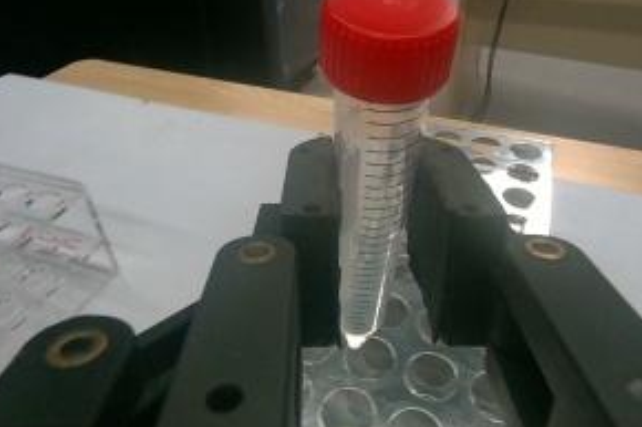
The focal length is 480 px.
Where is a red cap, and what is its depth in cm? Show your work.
Position in the image: (388, 23)
Edge pixels: (322, 35), (455, 42)
Apparent size = sqrt((455 - 322)^2 + (42 - 35)^2) = 133 px
Real size ≈ 2.0 cm
Depth = focal length * real size / apparent size = 480 * 2.0 / 133 = 7.2 cm
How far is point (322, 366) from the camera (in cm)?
17.9
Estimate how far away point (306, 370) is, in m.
0.178
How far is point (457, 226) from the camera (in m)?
0.076
